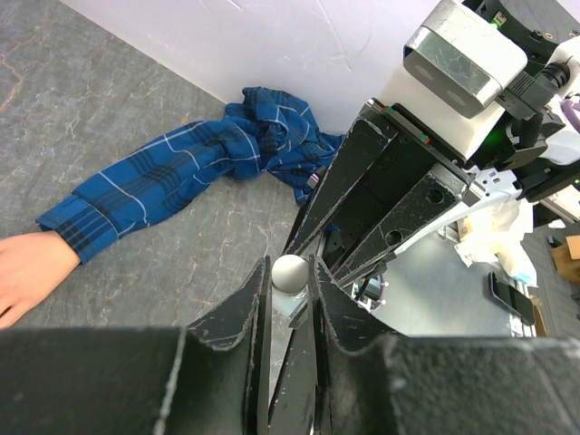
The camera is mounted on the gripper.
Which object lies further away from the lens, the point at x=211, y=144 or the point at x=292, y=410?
the point at x=211, y=144
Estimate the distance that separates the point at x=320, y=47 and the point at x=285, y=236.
roughly 364 millimetres
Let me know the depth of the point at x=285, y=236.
roughly 643 millimetres
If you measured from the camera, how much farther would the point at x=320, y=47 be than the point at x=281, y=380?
roughly 165 millimetres
